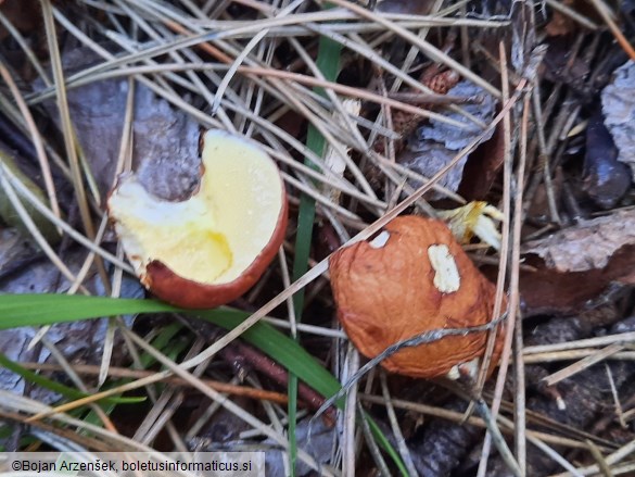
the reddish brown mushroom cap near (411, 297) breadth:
3.9 cm.
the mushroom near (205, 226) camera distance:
20.7 cm.
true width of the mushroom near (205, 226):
3.7 cm.
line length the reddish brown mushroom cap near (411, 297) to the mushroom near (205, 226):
4.8 cm.
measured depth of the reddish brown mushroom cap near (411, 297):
19.6 cm.
